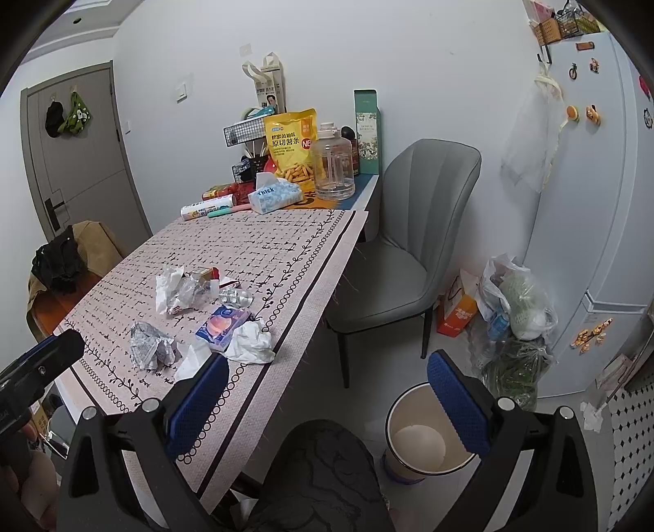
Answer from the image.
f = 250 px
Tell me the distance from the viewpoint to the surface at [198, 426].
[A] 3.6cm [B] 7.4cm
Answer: [B]
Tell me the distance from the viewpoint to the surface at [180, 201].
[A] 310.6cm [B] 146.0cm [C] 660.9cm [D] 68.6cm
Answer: [B]
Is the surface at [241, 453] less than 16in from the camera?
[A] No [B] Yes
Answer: [B]
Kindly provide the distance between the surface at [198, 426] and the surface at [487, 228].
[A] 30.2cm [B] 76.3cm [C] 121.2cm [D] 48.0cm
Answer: [C]
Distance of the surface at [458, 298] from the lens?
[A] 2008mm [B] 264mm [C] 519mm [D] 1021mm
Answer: [D]
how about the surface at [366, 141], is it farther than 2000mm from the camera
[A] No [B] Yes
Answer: [A]
